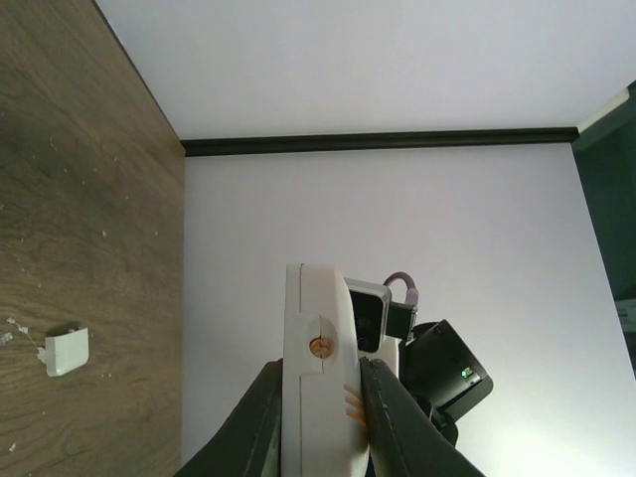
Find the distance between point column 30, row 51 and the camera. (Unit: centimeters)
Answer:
34.8 centimeters
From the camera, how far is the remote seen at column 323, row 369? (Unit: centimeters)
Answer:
7.8 centimeters
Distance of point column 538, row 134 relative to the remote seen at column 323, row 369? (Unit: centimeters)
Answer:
105.0 centimeters
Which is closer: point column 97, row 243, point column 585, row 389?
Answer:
Point column 97, row 243
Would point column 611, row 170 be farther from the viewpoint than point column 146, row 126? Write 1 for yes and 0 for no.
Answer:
1
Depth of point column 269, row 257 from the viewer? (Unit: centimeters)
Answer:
84.3 centimeters
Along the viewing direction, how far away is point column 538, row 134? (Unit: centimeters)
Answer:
94.0 centimeters
